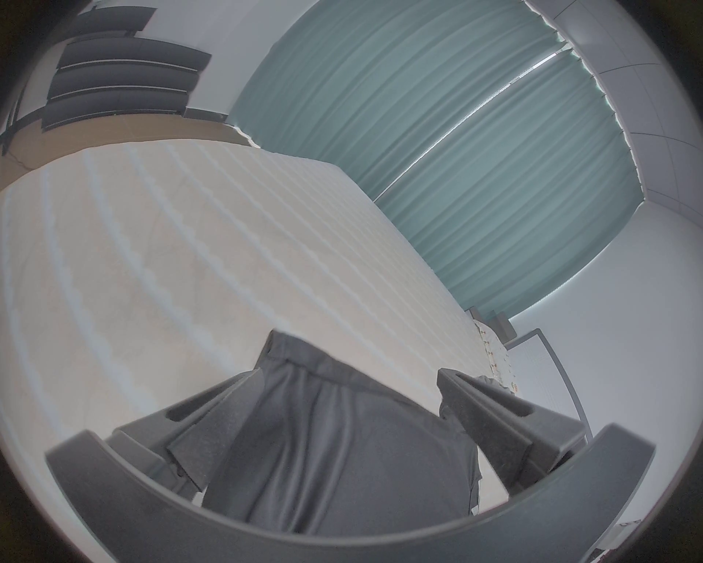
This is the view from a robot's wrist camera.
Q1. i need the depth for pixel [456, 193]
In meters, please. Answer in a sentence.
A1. The distance between the lens and pixel [456, 193] is 1.201 meters.

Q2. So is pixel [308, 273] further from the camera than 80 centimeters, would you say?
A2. nope

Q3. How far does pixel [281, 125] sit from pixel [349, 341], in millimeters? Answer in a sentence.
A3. The vector from pixel [349, 341] to pixel [281, 125] has a length of 1804 millimeters.

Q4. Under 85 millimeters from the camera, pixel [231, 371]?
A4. nope

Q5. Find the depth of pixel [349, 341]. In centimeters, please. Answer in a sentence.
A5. Looking through the camera, pixel [349, 341] is about 28.7 centimeters away.

